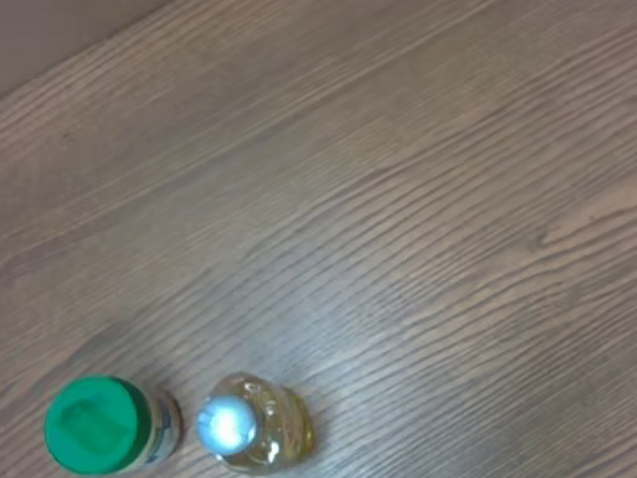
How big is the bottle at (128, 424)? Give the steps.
Physical size ~ 9.7 cm
Edges: (45, 424), (180, 424)
Apparent size = 180 - 45 = 135 px
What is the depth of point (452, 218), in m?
0.483
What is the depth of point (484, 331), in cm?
46.3
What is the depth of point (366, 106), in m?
0.510
